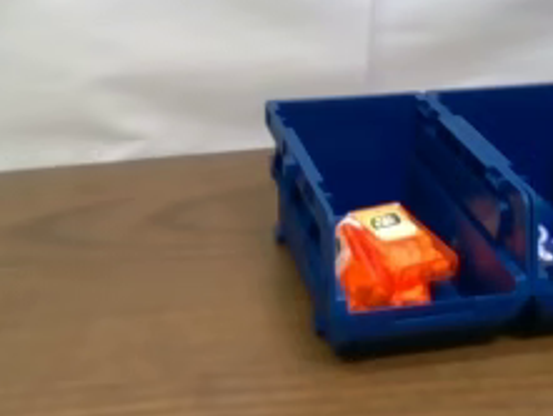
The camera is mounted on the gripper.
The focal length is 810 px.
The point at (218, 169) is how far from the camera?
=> 0.603m
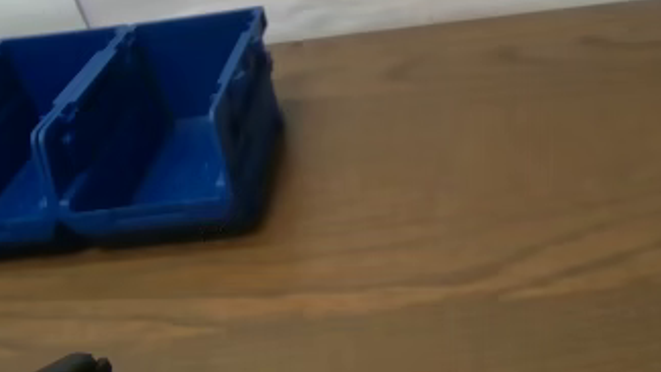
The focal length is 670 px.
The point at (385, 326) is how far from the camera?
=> 0.322m
